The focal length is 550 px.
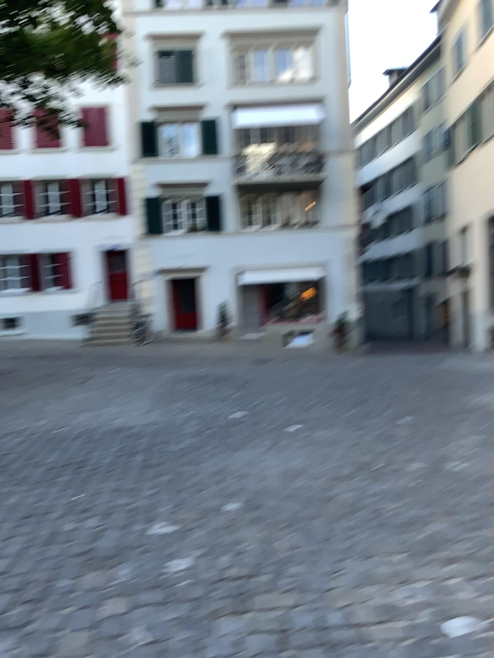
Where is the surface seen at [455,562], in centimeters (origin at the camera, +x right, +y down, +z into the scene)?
(102, 118, 266)

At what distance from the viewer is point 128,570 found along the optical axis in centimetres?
265

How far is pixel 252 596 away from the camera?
239 centimetres

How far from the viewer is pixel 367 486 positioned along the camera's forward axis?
149 inches

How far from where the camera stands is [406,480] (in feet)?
12.7

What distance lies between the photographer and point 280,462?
171 inches

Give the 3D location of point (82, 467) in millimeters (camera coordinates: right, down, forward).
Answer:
(-1265, 1131, 4215)

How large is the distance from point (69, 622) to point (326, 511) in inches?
64.3

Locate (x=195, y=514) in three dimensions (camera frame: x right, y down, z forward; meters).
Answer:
(-0.31, 1.17, 3.31)

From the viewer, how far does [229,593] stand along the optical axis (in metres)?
2.41

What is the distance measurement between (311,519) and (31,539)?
159 cm

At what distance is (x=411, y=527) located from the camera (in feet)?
10.1

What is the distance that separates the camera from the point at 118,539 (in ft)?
9.79

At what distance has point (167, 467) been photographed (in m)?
4.19

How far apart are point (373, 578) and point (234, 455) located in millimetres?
2111
